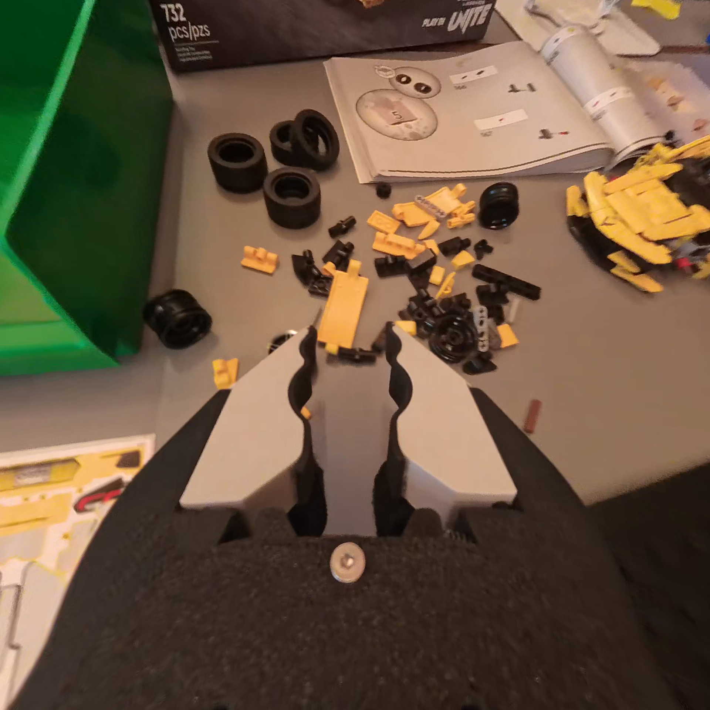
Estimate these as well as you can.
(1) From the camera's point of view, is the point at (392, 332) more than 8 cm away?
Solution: yes
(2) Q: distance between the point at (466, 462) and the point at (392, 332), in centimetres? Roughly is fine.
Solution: Best guess: 7 cm.
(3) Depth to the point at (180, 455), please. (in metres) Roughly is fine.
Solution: 0.07 m.
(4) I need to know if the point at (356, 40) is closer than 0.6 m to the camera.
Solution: yes
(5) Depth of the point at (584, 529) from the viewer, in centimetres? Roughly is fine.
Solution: Its depth is about 6 cm.
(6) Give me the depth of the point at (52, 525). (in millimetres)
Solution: Roughly 148 mm from the viewpoint.
